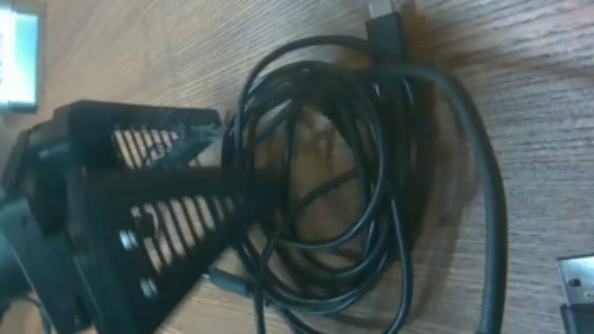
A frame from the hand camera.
**Question:** camera to the coil at (343, 194) distance pls
**Answer:** approx. 9.0 inches

**Question:** between the surface at (410, 161) and the surface at (522, 70) which is further from camera
**Answer:** the surface at (410, 161)

**Question:** Please tell me the depth of the surface at (240, 186) as seen from the camera.
**Answer:** approx. 8.2 inches

**Question:** Does the surface at (53, 188) appear deeper in the image than the surface at (319, 248)? (yes/no)
**Answer:** no

**Question:** Depth of the surface at (17, 37) from the viewer?
**Answer:** approx. 7.2 inches

**Question:** the surface at (451, 290) further than 16 inches from cam
(yes/no)
**Answer:** no

**Question:** Find the real distance, not the image one, between the surface at (319, 248) and the coil at (343, 194).
**Answer:** approx. 1.0 inches

